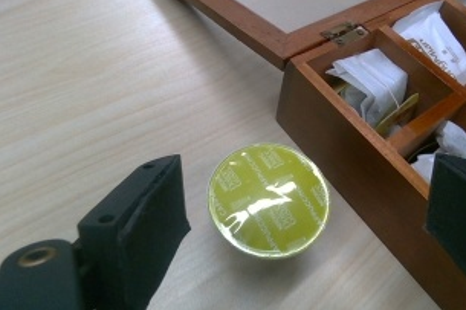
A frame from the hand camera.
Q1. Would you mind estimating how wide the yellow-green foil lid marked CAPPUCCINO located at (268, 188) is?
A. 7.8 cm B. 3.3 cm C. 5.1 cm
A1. C

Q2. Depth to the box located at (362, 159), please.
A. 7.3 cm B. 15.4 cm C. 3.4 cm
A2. B

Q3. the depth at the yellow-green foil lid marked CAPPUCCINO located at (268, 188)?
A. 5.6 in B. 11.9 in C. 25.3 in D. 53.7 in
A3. A

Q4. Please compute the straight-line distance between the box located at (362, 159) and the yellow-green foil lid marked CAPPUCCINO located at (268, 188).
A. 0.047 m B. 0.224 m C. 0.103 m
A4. A

